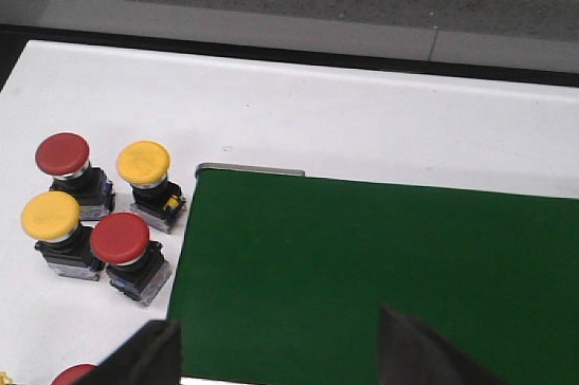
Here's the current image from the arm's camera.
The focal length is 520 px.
Test: the red button at <62, 152> width greater than 20 mm?
A. Yes B. No
A
